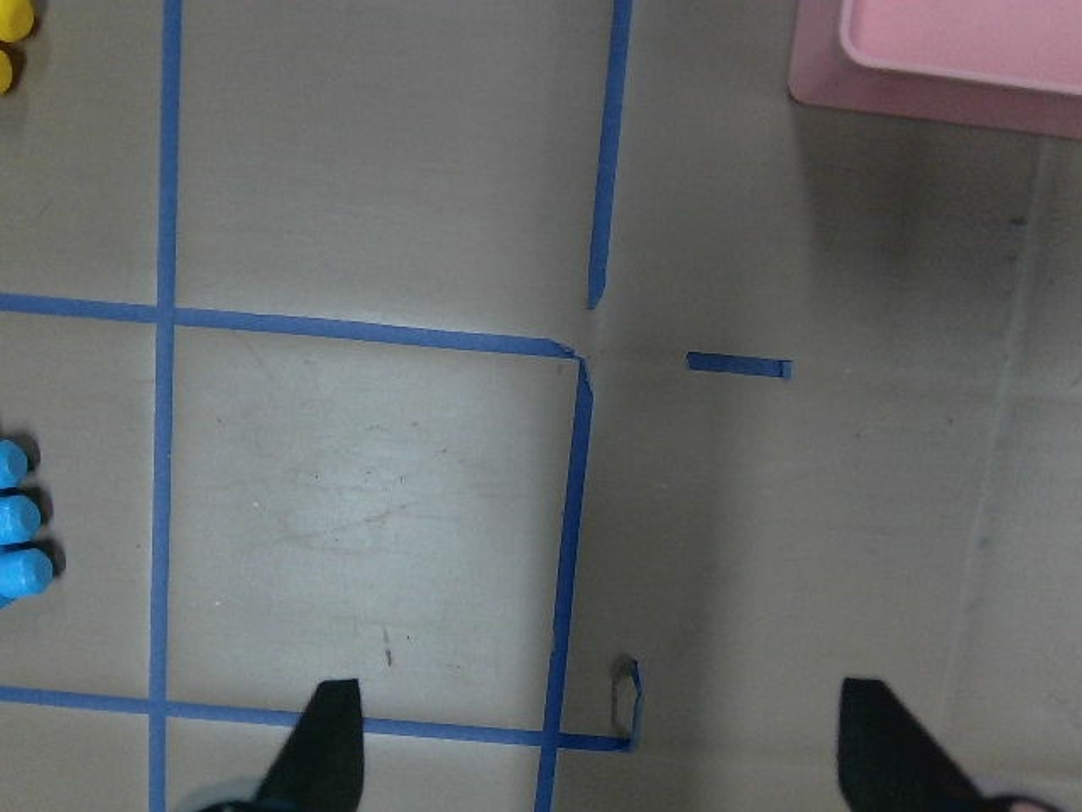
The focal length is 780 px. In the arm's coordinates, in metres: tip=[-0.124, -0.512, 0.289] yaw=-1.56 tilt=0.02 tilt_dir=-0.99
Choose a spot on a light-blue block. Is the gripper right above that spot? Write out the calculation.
Light-blue block: at (21, 516)
Where the gripper would land: (563, 455)
Error right in the image ≈ -0.303 m
Error up in the image ≈ -0.024 m
Image right, in the arm's axes = (cos(yaw), sin(yaw)) = (cos(-1.56), sin(-1.56)) = (0.011, -1.000)
Image up, in the arm's axes = (-sin(yaw), cos(yaw)) = (1.000, 0.011)
Move = error right * image right + error up * image up = -0.303 * (0.011, -1.000) + (-0.024) * (1.000, 0.011) = (-0.027, 0.303) m
Goal = tip + move = (-0.124, -0.512) + (-0.027, 0.303) = (-0.151, -0.209) m
Distance to move = sqrt((-0.027)^2 + 0.303^2) = 0.304 m
Lined up (within 0.02 m)? 0.304 >= 0.02, so no
